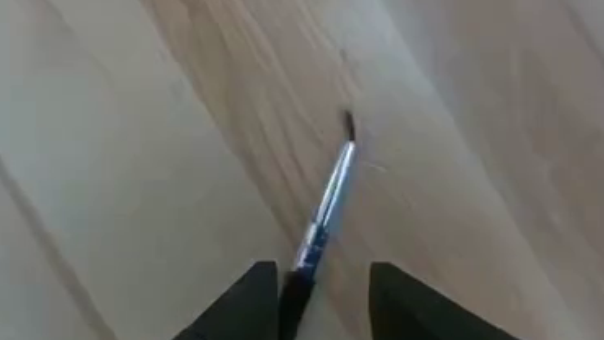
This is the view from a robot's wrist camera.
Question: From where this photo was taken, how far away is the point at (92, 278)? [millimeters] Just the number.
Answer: 110

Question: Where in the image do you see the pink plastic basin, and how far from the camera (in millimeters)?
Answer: Not in frame

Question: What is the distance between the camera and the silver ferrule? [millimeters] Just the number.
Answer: 114

